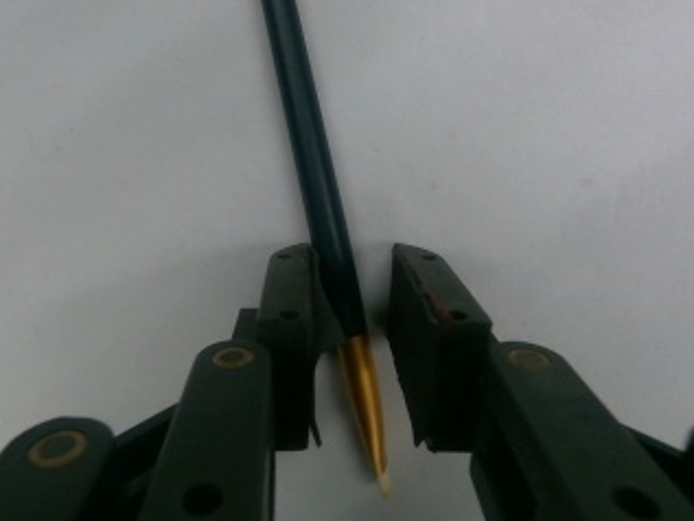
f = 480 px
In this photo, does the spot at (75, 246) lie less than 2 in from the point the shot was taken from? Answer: No.
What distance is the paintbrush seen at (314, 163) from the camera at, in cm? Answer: 9.8 cm.
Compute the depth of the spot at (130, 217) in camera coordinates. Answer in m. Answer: 0.101 m.
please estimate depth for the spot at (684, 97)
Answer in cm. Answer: 10.2 cm.
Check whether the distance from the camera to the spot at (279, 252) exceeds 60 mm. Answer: Yes.
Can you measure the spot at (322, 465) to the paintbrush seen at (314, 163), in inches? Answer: 2.9 in.
